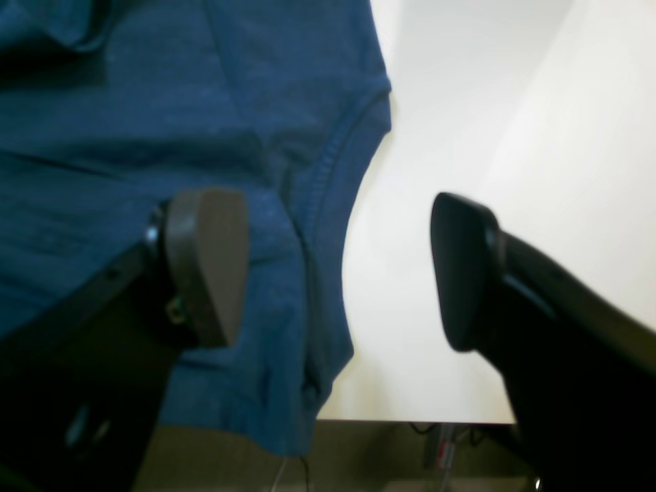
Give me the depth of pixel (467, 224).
Around 8.7 cm.
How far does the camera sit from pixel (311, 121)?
Around 20.9 cm.
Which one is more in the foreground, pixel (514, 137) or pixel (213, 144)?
Pixel (213, 144).
